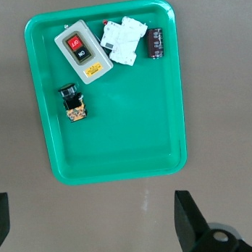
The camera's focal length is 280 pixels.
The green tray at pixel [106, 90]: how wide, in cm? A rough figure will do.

27 cm

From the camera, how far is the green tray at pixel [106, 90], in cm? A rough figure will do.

54 cm

